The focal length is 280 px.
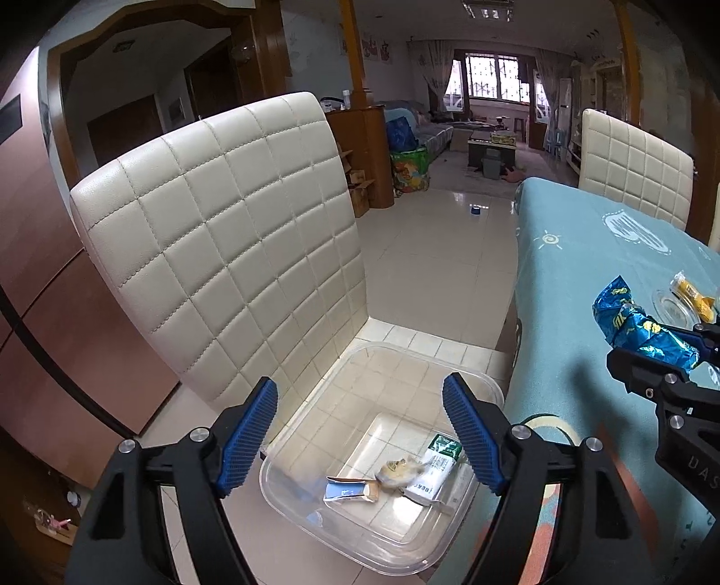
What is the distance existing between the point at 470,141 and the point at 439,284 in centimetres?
230.7

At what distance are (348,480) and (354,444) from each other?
7.4cm

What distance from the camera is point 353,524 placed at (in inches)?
12.47

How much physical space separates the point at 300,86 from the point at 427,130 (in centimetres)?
217.0

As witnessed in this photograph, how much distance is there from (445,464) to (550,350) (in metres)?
0.26

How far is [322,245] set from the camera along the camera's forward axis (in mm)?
436

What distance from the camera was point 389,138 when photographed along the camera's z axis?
2223 millimetres

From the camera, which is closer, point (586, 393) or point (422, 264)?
point (586, 393)

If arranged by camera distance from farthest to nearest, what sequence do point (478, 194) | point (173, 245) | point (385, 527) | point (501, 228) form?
point (478, 194) → point (501, 228) → point (385, 527) → point (173, 245)

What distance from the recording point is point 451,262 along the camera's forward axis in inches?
60.14

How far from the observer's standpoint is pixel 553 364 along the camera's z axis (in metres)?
0.17

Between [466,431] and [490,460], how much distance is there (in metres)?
0.02

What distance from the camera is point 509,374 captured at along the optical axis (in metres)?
0.48

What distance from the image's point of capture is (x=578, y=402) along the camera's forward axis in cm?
13.6

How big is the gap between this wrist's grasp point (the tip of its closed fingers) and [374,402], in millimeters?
373

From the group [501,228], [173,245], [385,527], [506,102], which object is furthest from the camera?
[506,102]

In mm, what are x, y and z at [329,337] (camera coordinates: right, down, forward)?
(-60, 61, 530)

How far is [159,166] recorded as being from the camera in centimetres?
20.7

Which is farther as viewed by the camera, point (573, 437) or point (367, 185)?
point (367, 185)

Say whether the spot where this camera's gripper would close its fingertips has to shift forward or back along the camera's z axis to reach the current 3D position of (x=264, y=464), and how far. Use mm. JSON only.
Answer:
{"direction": "forward", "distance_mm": 139}

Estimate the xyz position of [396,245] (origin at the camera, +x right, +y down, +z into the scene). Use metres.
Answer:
(0.233, -0.389, 1.729)

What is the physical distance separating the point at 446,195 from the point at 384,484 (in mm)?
2408

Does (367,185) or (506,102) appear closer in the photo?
(367,185)

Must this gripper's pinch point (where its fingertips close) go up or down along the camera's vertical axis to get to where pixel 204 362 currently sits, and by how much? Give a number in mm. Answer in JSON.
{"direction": "down", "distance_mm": 34}

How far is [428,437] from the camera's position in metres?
0.42

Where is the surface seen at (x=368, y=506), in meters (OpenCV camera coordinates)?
(0.012, 0.305, 0.342)

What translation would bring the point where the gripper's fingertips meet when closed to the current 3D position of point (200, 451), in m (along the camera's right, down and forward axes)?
(-0.046, 0.007, -0.069)
